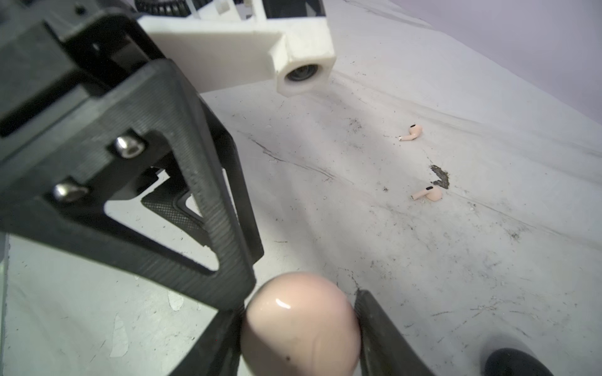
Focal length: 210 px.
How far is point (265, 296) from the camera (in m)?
0.08
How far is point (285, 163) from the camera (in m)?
0.26
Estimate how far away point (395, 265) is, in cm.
20.6
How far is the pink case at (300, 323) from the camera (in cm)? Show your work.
True size ≈ 4.4 cm
Endpoints: (242, 323), (358, 323)
Apparent size = 358 - 242 = 116 px
Distance = focal length · true size / apparent size = 210 · 4.4 / 116 = 8.0 cm
